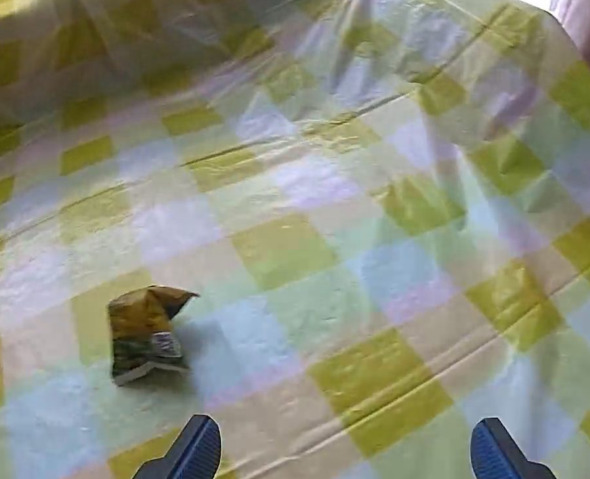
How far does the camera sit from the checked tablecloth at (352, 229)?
I'd say 0.278 m.

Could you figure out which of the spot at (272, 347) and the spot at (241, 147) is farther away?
That's the spot at (241, 147).

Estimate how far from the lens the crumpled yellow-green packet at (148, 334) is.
About 0.180 m.

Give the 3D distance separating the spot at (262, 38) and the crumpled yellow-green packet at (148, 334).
The distance is about 0.430 m.

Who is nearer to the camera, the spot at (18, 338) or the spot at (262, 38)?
The spot at (18, 338).

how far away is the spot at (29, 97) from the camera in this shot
It's roughly 0.404 m from the lens.

